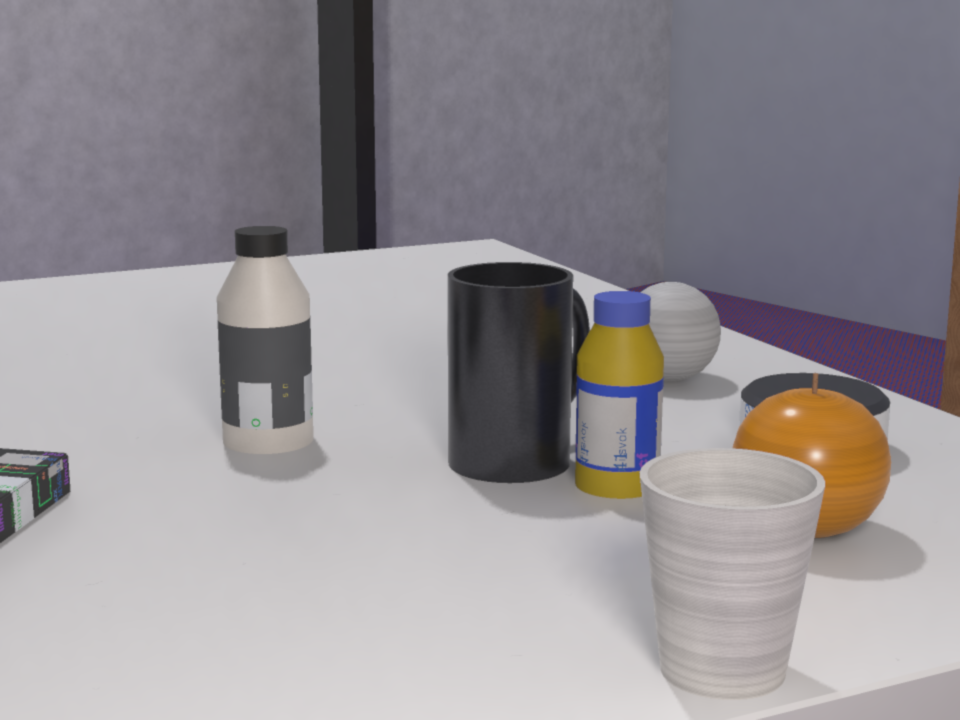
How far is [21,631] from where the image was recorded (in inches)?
25.95

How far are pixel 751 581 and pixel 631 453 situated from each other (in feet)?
0.77

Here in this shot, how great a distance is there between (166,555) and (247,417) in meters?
0.16

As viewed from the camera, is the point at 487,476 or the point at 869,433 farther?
the point at 487,476

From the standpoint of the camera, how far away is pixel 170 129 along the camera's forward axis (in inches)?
147.05

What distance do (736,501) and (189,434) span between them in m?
0.40

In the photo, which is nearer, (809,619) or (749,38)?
(809,619)

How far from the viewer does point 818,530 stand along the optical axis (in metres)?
0.74

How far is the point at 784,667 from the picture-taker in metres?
0.61

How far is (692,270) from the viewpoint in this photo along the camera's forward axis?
16.352ft

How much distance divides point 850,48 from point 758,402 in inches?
147.62

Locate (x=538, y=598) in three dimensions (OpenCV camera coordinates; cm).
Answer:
(2.6, 10.7, 69.4)

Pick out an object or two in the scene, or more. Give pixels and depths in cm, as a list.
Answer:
- ball (683, 328): 100.0 cm
- bottle (264, 347): 87.2 cm

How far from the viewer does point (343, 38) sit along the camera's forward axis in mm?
3761

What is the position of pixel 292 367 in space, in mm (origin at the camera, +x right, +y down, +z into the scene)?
(-107, 4, 882)

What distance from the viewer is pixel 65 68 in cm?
352.1

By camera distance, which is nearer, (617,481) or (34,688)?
(34,688)

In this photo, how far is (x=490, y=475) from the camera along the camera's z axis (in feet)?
2.76
